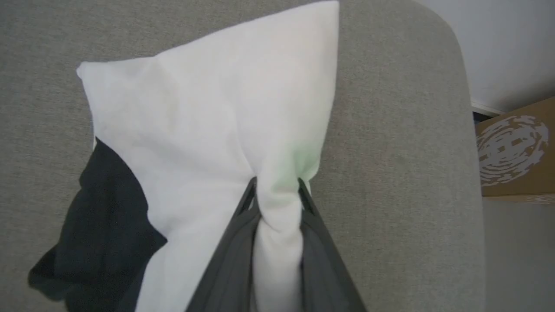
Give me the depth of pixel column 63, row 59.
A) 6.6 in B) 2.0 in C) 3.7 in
A
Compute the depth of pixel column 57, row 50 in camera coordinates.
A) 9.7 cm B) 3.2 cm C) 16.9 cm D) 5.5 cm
C
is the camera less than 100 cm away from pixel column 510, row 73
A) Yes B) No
A
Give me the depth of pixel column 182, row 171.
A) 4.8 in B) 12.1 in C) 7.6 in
A
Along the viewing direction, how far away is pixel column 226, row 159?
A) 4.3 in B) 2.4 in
A
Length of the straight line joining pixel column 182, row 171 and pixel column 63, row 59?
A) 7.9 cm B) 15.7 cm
B
